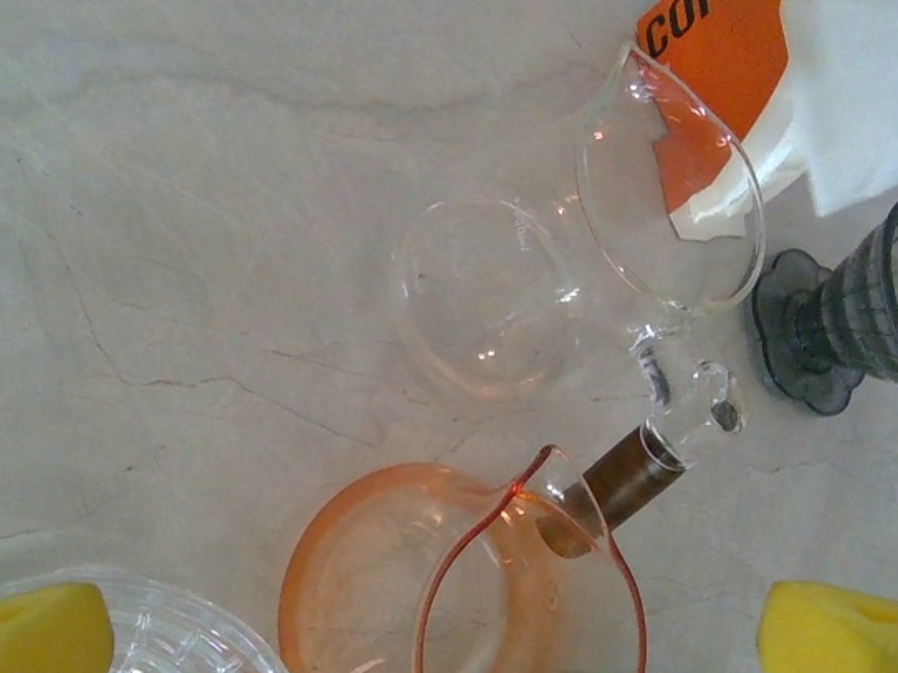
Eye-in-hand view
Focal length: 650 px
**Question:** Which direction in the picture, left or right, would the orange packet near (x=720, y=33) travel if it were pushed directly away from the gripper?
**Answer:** Right

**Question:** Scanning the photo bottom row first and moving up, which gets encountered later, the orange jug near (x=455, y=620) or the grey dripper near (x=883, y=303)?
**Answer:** The grey dripper

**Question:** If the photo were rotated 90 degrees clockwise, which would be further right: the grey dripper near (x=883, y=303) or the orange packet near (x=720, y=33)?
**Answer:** The orange packet

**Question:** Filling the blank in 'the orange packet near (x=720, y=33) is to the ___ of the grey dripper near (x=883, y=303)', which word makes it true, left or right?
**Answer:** Left

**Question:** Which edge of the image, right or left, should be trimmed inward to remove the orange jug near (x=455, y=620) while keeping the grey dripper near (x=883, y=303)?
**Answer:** Left

